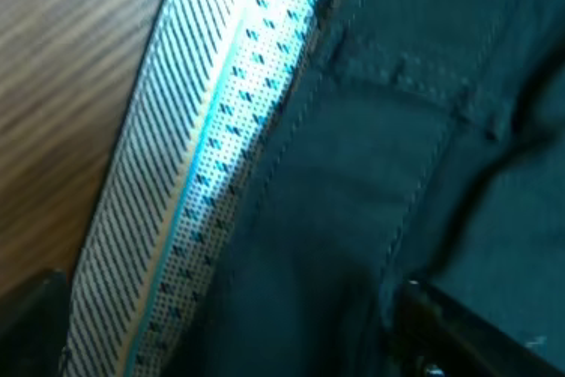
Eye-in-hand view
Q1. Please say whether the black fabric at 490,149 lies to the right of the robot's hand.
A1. yes

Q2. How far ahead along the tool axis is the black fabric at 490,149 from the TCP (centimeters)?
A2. Around 4.6 cm to go.

